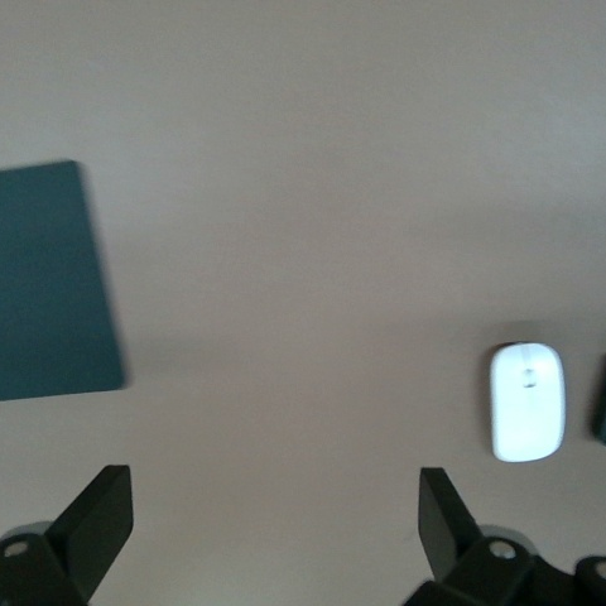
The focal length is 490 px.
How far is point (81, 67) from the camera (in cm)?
39.2
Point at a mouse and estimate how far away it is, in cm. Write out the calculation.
Pixel: (527, 388)
Endpoints: (491, 403), (564, 400)
Span in the image = √((564 - 491)² + (403 - 400)²) = 73 px
Physical span ≈ 6.1 cm
Depth = focal length × physical span / span in the image = 490 × 6.1 / 73 = 40.9 cm
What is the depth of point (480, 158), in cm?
39.4
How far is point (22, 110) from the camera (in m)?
0.401
